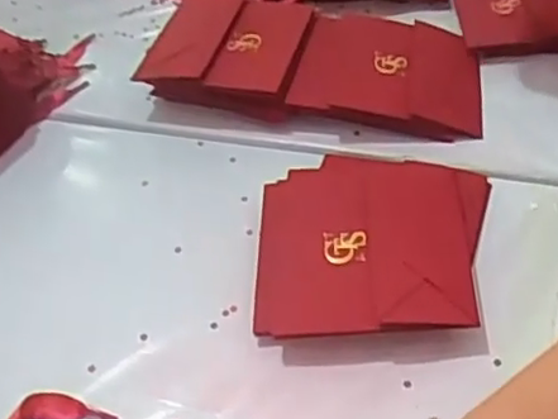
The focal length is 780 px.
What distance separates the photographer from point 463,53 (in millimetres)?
744

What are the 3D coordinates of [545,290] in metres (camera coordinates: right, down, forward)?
(0.196, 0.060, 0.566)

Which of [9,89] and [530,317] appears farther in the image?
[9,89]

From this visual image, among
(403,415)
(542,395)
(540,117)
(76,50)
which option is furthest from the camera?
(76,50)

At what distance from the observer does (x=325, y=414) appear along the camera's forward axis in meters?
0.516

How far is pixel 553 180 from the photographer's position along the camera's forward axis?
63.7cm

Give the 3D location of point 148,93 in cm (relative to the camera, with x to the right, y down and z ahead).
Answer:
(-12.4, -11.2, 75.3)

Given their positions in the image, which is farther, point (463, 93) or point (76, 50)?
point (76, 50)

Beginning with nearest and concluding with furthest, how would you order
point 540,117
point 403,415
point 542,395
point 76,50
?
point 542,395 < point 403,415 < point 540,117 < point 76,50

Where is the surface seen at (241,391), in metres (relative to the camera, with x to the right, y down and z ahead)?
(-0.024, 0.121, 0.534)

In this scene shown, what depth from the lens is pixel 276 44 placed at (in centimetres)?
72.3

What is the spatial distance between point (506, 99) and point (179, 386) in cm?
39.4

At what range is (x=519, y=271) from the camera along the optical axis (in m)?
0.577

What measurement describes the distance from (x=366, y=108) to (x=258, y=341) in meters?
0.235

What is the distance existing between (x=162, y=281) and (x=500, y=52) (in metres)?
0.394

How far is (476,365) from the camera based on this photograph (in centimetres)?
52.5

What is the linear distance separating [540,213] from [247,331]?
251 mm

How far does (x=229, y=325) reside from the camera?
572 mm

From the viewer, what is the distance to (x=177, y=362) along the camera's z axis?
553mm

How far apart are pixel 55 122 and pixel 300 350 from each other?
1.187 feet

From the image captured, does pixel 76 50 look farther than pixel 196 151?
Yes

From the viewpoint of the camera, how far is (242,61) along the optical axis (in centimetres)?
71.9

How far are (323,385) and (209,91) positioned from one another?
0.293 meters
